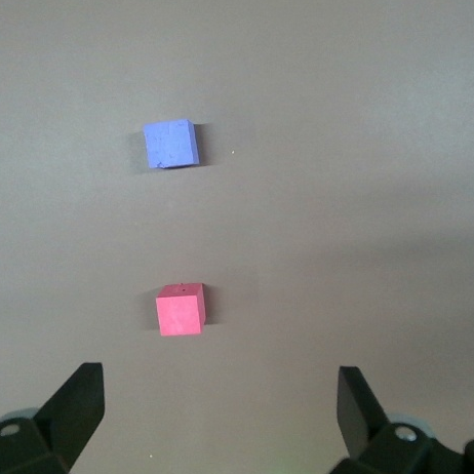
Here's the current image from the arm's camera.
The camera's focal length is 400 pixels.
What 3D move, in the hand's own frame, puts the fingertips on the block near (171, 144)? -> Left 0.090 m, up 0.155 m, forward 0.382 m.
